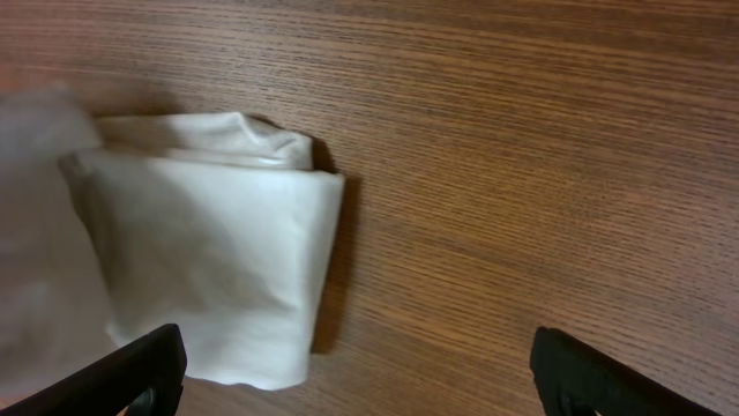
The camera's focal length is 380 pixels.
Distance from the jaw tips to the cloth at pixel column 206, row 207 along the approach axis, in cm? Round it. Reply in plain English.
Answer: Along where the gripper points, the separation between its tips and the cloth at pixel column 206, row 207 is 12 cm.
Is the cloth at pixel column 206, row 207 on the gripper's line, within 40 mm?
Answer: Nope.
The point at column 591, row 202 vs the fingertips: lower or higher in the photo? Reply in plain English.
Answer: The point at column 591, row 202 is higher in the photo.
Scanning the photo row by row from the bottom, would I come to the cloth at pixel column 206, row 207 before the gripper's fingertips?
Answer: Nope.
